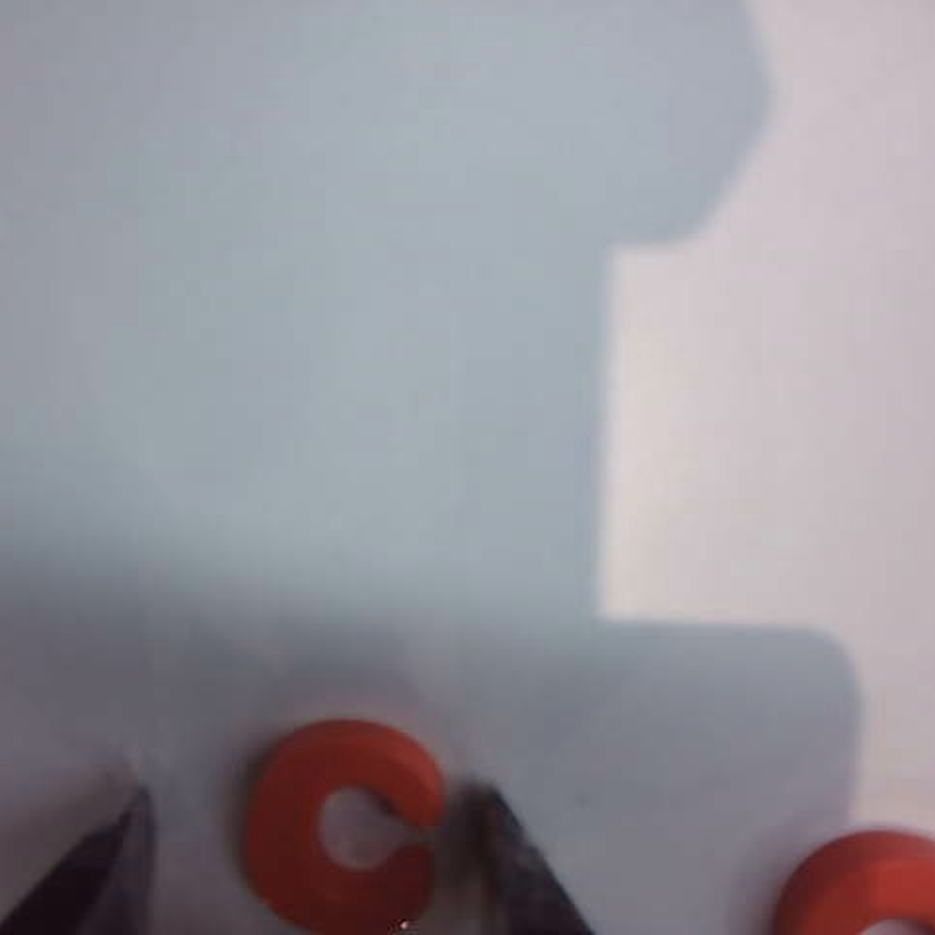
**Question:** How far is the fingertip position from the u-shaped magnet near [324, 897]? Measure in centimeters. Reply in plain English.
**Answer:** Straight-line range from the fingertips to the u-shaped magnet near [324, 897]: 1.2 cm.

